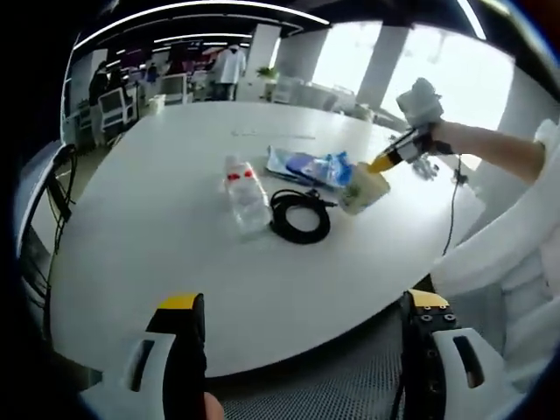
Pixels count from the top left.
width (the paper cup at (366, 187)) ... 2 inches
